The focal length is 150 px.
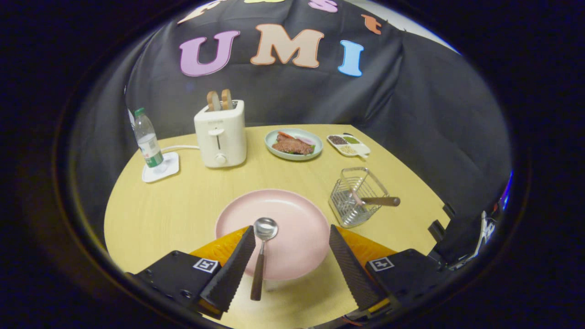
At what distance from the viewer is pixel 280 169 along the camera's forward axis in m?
0.41

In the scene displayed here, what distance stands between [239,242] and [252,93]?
720mm

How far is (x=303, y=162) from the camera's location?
0.46 metres

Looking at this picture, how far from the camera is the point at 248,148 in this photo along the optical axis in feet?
1.58

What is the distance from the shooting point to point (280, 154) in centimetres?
43.9

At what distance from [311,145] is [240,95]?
45.9 centimetres

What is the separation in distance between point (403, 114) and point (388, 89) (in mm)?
229

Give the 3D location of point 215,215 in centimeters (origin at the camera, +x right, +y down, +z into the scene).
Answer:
(-16.1, 10.4, 26.2)

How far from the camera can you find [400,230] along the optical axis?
10.57 inches

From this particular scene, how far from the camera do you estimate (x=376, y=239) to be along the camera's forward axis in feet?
0.83

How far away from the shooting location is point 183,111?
1.733 ft

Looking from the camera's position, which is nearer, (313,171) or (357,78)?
(313,171)

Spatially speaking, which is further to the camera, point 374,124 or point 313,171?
point 374,124

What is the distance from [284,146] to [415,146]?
88.8 centimetres

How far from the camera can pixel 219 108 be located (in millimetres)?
358

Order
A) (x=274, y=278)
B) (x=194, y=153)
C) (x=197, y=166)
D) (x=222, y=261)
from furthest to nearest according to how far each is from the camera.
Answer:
1. (x=194, y=153)
2. (x=197, y=166)
3. (x=274, y=278)
4. (x=222, y=261)

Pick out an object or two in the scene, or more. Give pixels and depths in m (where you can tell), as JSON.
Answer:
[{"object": "dark wooden handle", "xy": [260, 262], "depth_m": 0.175}, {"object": "cream toaster", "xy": [220, 133], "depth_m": 0.295}, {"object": "green cap", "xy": [140, 112]}, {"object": "round pale wooden table", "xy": [183, 200], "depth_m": 0.267}, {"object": "white square coaster", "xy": [160, 168]}, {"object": "square silver wire cutlery holder", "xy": [352, 200]}]

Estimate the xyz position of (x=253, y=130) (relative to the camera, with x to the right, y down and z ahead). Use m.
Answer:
(-0.178, -0.197, 0.605)
